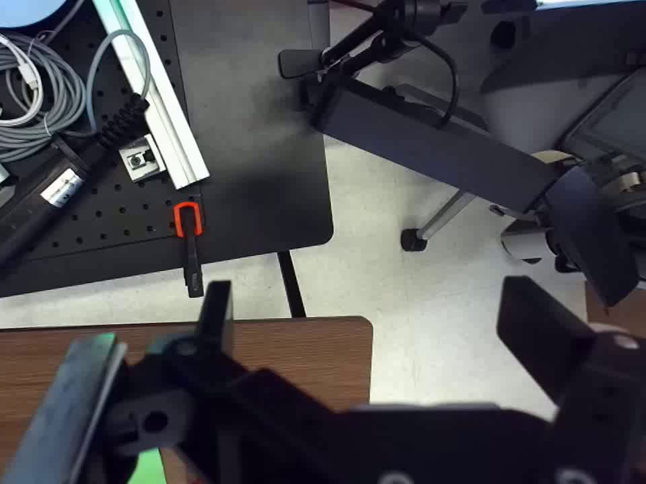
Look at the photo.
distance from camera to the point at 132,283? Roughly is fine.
120 cm
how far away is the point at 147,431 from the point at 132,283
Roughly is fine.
118 cm
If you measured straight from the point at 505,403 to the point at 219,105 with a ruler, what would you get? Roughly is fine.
133 cm
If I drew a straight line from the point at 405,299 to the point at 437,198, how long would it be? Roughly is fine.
29 cm
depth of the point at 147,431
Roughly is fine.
10 cm
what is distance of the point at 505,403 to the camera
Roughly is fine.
152 cm
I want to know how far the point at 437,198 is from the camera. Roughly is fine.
139 cm
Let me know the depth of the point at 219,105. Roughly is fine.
56 cm
